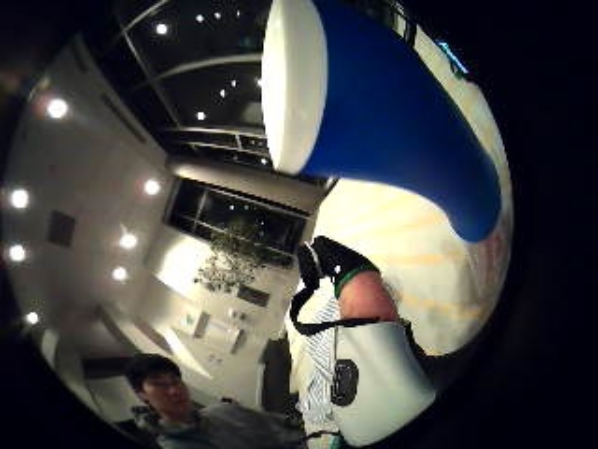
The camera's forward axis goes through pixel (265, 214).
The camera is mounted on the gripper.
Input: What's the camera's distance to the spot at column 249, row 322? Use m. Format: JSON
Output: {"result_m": 2.847}
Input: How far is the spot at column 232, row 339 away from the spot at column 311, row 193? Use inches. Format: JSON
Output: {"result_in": 149.0}
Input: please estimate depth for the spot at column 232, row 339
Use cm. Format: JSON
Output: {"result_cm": 273.2}
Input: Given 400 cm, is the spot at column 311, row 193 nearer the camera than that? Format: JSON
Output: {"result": true}
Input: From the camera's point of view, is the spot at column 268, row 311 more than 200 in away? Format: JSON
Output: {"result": false}
